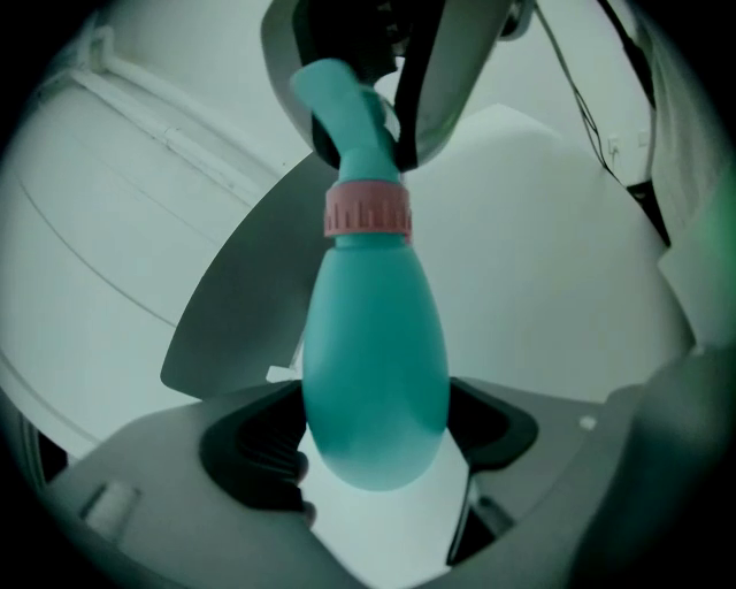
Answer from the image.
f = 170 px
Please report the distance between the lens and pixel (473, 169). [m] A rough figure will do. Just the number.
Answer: 0.25
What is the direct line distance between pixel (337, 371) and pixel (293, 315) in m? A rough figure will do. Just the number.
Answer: 0.34
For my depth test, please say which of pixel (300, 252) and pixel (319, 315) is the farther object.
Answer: pixel (300, 252)
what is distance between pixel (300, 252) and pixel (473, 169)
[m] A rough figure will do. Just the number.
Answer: 0.41
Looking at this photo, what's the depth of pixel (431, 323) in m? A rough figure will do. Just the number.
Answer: 0.07
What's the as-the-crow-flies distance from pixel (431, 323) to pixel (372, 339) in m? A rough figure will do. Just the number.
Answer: 0.03
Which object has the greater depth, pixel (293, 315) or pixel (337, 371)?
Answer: pixel (293, 315)
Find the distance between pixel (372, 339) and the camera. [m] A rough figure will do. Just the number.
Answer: 0.06
